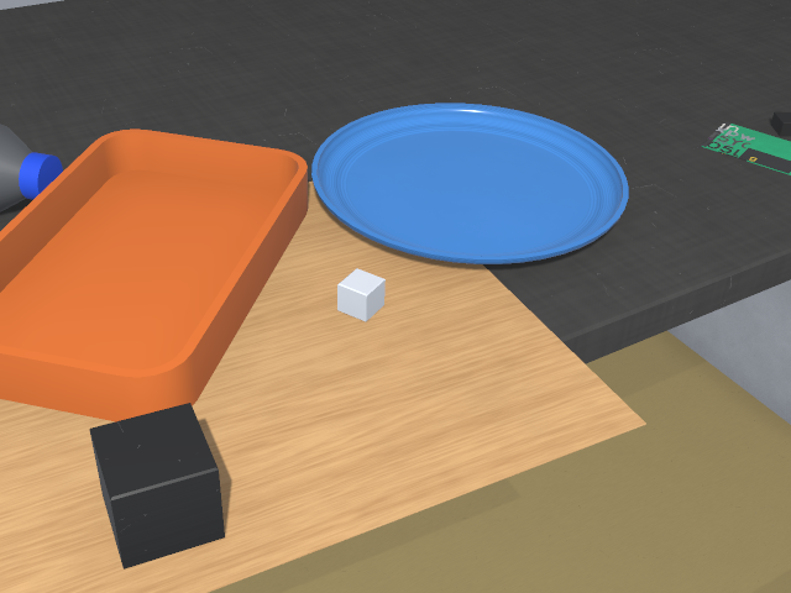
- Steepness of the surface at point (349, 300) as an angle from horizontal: 90 degrees
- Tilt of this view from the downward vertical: 54 degrees
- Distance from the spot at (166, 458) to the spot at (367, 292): 180 mm
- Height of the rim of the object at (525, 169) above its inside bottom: 12 mm
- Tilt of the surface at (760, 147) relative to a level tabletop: 0 degrees
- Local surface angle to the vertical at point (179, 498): 0 degrees
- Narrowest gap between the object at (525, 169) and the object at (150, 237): 5 mm
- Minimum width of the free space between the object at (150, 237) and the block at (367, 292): 49 mm
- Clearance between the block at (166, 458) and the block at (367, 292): 142 mm
